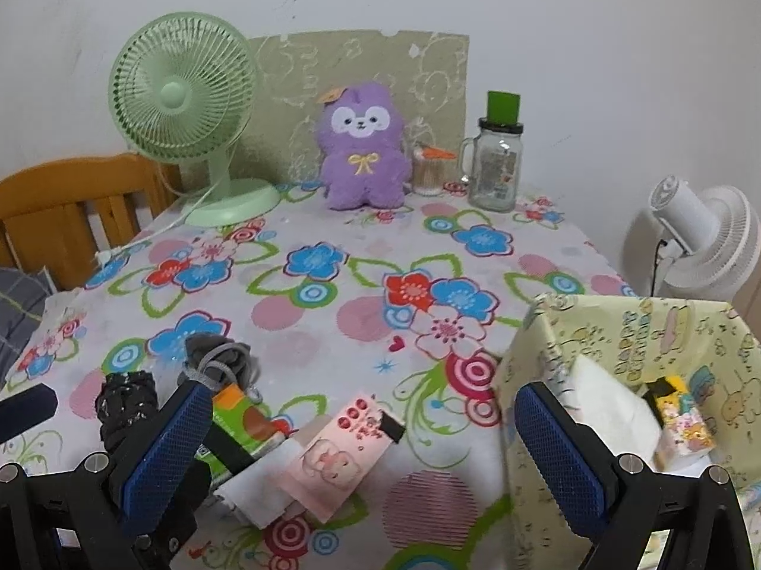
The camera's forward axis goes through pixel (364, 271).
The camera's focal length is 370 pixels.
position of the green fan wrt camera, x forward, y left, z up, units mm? (370, 225, 243)
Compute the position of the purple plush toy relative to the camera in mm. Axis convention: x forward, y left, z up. (527, -6, 169)
